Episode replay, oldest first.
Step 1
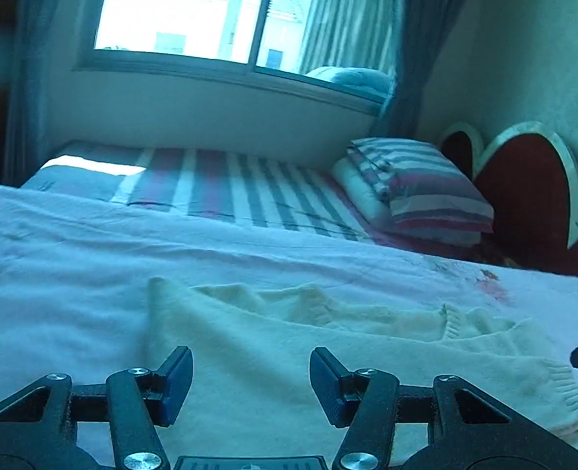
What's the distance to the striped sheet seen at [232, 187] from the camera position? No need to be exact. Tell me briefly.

That's 5 ft.

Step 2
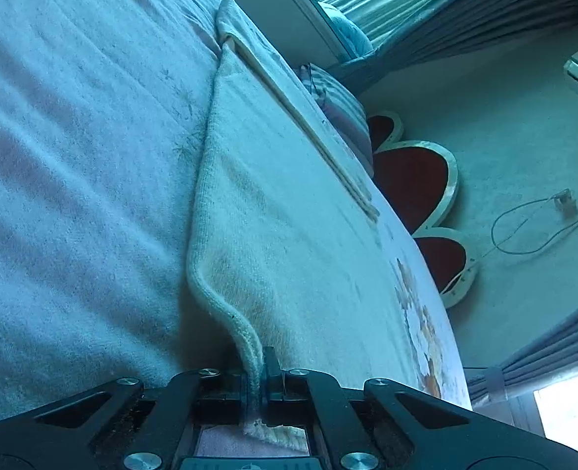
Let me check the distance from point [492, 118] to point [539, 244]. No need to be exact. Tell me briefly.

That's roughly 3 ft.

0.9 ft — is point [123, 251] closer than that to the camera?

yes

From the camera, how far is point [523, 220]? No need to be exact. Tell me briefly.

I'd estimate 5 ft.

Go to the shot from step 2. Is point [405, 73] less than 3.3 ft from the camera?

no

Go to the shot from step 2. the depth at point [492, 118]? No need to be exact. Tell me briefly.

It's roughly 6 ft from the lens.

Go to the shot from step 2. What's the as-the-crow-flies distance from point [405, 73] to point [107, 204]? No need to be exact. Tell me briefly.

That's roughly 8 ft.

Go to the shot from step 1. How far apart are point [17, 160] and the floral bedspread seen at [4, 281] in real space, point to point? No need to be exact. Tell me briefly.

~6 ft

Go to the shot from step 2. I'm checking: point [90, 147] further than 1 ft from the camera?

no

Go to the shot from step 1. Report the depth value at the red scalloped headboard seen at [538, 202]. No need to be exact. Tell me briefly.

The depth is 4 ft.

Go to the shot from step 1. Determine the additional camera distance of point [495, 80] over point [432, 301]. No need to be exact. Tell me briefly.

Point [495, 80] is farther by 4 ft.

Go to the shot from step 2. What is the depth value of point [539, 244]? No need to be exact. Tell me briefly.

Point [539, 244] sits about 5 ft away.

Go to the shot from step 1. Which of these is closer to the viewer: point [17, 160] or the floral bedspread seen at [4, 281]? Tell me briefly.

Closer: the floral bedspread seen at [4, 281]

